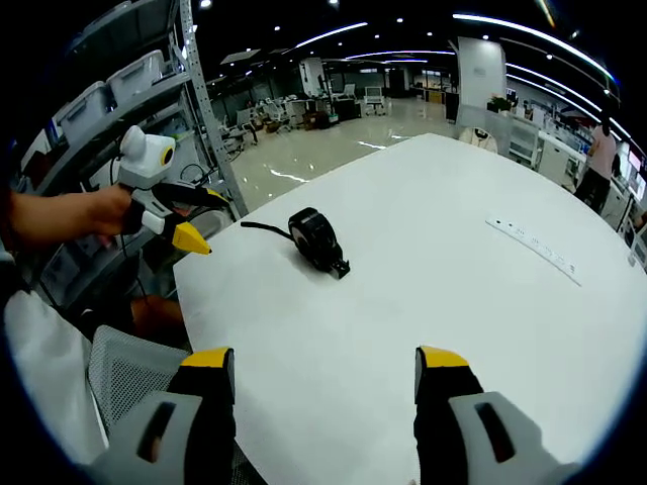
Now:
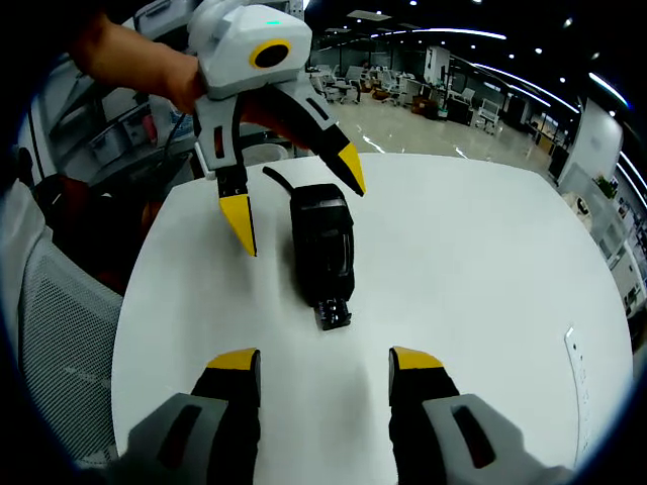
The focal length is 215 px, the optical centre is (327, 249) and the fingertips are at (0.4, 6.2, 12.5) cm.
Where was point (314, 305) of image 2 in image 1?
[328, 270]
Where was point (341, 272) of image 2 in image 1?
[332, 245]
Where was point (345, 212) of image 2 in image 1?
[322, 216]
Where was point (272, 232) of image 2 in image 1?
[278, 254]
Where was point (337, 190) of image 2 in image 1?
[312, 209]
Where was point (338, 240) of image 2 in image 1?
[326, 229]
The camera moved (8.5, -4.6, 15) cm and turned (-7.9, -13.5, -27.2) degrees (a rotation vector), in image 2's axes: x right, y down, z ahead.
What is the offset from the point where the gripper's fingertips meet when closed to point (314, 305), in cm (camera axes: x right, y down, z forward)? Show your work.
Same point in image 1: (328, 270)
Lens distortion: small
With the camera's turn undone = (328, 270) rotated by (7.9, 13.5, 27.2) degrees = (375, 252)
Parallax in x = 375 - 314 = 61 px
Pixels from centre = 375 - 327 = 48 px
Depth = (focal length * move right - pixels from centre * move ahead) / parallax = (215 * 8.5 - 48 * 15) / 61 = (1827.5 - 720) / 61 = 1107.5 / 61 = 18.2 cm
Right of the camera ~ -1.1 cm
Down from the camera ~ 4.9 cm
Offset = (right, down, depth) - fingertips = (-1.1, 4.9, 18.2) - (0.4, 6.2, 12.5) = (-1.5, -1.3, 5.7) cm
Between the fingers? no
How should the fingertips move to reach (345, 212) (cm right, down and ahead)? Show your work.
Same point in image 1: (322, 216)
Lens distortion: small
With the camera's turn undone = (322, 216) rotated by (7.9, 13.5, 27.2) degrees = (396, 198)
Parallax in x = 396 - 345 = 51 px
Pixels from centre = 396 - 327 = 69 px
Depth = (focal length * move right - pixels from centre * move ahead) / parallax = (215 * 8.5 - 69 * 15) / 51 = (1827.5 - 1035) / 51 = 792.5 / 51 = 15.5 cm
Right of the camera = (x - centre x) * depth / focal length = (345 - 327) * 15.5 / 215 = 1.3 cm
Down from the camera = (y - centre y) * depth / focal length = (212 - 249) * 15.5 / 215 = -2.7 cm
Offset = (right, down, depth) - fingertips = (1.3, -2.7, 15.5) - (0.4, 6.2, 12.5) = (0.9, -8.9, 3.0) cm
Between the fingers? no
